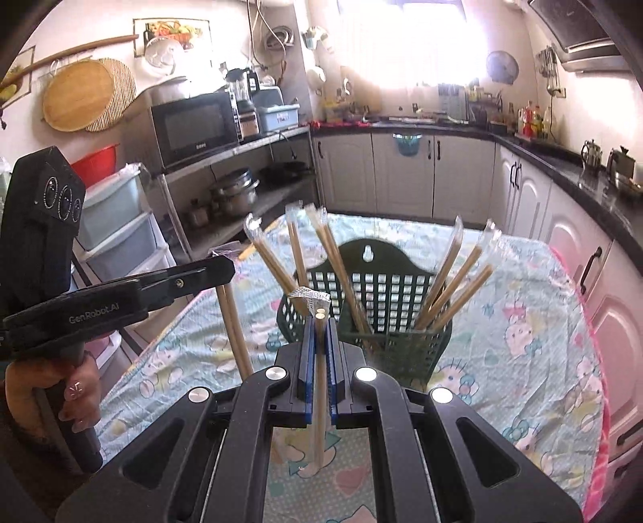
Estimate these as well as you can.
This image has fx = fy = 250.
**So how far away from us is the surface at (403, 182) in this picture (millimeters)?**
Approximately 1521 mm.

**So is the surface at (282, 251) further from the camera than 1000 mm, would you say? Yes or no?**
No

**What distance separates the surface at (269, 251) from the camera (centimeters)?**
Roughly 24.3 cm from the viewpoint.

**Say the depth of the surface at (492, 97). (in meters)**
Roughly 1.183 m.

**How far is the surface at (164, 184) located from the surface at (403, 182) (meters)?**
approx 1.396 m

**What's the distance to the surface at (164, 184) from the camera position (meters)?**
Roughly 0.715 m.

